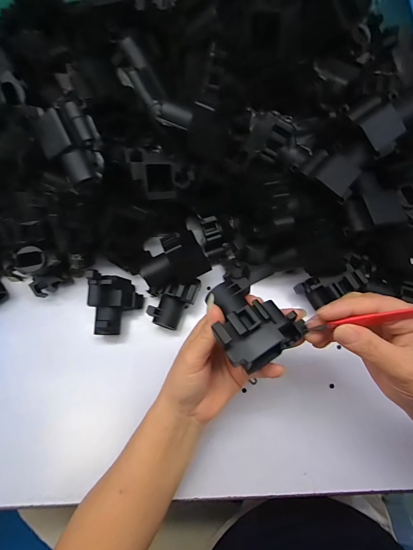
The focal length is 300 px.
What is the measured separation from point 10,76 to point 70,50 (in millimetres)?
74

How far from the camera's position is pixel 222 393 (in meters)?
0.28

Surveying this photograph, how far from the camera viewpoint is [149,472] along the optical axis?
267 millimetres

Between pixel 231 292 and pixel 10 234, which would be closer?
pixel 231 292

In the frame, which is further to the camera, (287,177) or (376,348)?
(287,177)

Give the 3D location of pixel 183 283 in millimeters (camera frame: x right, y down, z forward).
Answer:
(-25, 9, 332)

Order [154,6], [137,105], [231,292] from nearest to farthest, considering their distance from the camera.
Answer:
[231,292] → [154,6] → [137,105]

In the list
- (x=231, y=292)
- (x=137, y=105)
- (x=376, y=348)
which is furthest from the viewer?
(x=137, y=105)

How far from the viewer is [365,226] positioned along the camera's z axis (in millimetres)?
310

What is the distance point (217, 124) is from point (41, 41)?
0.734 feet

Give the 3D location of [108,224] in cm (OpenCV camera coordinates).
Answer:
(-9.9, -5.1, 30.6)

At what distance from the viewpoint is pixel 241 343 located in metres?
0.23

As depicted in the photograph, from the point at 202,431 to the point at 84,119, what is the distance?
12.60 inches

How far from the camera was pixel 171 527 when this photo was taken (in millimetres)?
445

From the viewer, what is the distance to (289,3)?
9.75 inches

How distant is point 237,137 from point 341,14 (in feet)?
0.47

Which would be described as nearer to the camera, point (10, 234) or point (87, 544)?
point (87, 544)

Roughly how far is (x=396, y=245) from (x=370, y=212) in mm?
57

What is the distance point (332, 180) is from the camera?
297 millimetres

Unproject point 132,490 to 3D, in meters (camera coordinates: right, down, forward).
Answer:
(-0.064, 0.188, 0.264)

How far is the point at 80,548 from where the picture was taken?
25.9cm

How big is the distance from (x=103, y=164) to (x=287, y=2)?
0.695 ft

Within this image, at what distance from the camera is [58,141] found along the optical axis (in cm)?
29.2
